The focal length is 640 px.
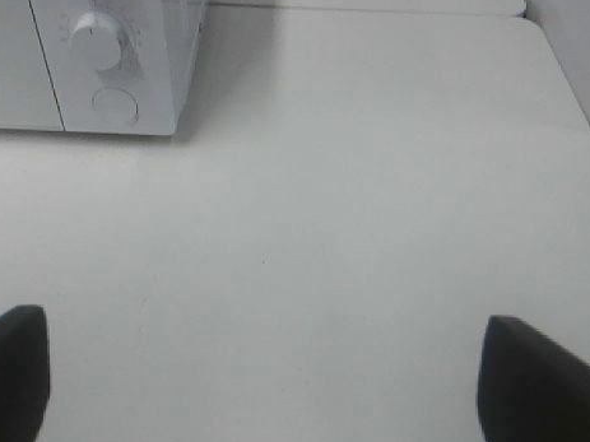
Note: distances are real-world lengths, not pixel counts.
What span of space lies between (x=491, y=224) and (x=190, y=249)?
227 mm

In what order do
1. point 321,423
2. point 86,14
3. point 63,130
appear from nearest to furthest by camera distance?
point 321,423 < point 86,14 < point 63,130

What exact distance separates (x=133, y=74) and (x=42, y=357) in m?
0.393

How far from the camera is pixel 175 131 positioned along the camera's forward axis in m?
0.521

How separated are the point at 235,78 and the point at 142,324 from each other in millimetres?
277

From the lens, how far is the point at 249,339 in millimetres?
414

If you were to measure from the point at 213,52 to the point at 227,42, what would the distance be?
0.075 feet

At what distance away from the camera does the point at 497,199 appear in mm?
509

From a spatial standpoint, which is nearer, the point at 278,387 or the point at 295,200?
the point at 278,387

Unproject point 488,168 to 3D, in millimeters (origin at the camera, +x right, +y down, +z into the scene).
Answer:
(160, -43, 532)

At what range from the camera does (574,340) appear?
0.426 meters

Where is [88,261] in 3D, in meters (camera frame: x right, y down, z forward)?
(-0.146, 0.029, 0.448)

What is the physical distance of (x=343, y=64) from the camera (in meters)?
0.625

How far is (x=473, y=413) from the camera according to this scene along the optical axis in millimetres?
389

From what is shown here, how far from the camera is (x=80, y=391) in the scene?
15.12 inches

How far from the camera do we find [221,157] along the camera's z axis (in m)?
0.526

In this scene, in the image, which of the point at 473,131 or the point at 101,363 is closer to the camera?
the point at 101,363

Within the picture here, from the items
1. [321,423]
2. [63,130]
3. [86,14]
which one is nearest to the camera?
[321,423]

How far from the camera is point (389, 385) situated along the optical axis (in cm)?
39.7

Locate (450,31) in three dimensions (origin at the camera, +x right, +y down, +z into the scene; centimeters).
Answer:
(16.4, -20.1, 67.4)

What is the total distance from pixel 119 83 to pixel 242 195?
0.128 m

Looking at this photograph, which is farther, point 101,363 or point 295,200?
point 295,200

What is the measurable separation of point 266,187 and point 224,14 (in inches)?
10.44
